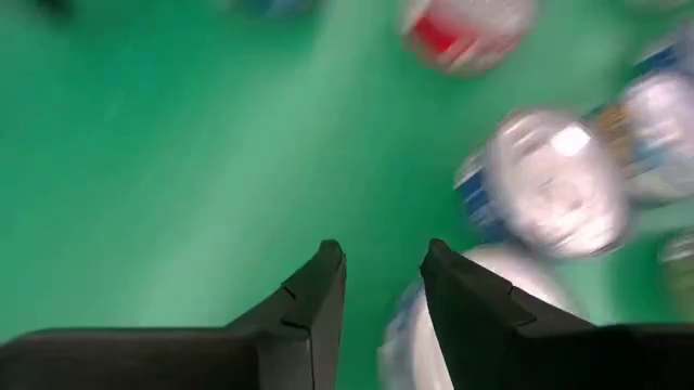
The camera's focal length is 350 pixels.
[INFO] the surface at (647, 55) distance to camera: 11.2 inches
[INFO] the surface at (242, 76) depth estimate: 7.7 inches
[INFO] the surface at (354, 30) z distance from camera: 9.0 inches
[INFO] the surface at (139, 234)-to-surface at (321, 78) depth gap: 2.2 inches
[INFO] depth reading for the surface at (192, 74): 7.4 inches
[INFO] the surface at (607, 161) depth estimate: 7.8 inches
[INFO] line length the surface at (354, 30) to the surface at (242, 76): 3.2 inches
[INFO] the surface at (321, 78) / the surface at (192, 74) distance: 2.8 inches
